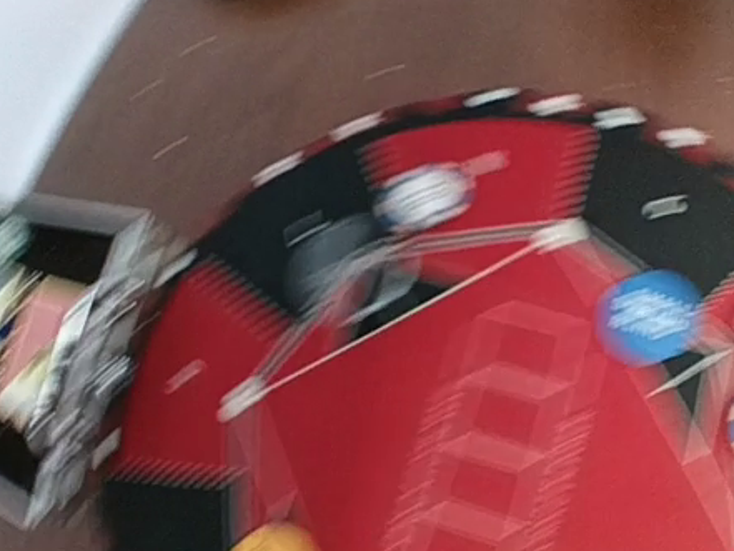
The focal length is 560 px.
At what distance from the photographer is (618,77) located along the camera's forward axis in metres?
0.335

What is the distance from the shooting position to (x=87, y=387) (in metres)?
0.317

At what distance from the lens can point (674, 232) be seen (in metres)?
0.283

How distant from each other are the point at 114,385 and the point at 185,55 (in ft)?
0.960

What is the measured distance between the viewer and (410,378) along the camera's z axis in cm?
29.2

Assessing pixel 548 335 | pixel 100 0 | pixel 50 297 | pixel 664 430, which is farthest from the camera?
pixel 100 0

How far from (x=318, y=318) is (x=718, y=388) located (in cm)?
22.3

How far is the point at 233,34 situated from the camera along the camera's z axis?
45.0cm

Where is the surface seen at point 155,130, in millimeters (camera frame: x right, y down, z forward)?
(-172, -119, 427)

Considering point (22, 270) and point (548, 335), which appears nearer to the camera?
point (548, 335)

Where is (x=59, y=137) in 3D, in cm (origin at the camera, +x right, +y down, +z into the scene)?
(-29.1, -13.5, 46.9)

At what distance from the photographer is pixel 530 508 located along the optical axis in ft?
0.819

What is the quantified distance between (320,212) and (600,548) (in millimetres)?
250

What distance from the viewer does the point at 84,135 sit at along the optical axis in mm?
456

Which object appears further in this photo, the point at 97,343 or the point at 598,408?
the point at 97,343

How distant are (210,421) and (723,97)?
15.28 inches

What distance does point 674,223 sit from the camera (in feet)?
0.936

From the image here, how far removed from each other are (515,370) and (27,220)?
0.384m

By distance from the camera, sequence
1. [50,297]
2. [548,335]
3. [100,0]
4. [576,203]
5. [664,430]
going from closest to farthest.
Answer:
[664,430] < [548,335] < [576,203] < [50,297] < [100,0]

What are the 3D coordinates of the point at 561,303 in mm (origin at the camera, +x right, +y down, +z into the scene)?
(104, 14, 286)

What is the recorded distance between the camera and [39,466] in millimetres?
301

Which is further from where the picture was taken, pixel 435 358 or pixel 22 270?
pixel 22 270

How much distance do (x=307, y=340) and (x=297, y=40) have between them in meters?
0.250
